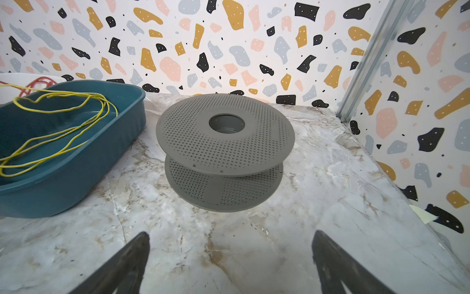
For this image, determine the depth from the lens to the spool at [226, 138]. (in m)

0.217 metres

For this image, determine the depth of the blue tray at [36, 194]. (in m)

0.163 metres

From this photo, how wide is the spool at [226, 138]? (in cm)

20.0 centimetres

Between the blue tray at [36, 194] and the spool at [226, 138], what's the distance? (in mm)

200 millimetres

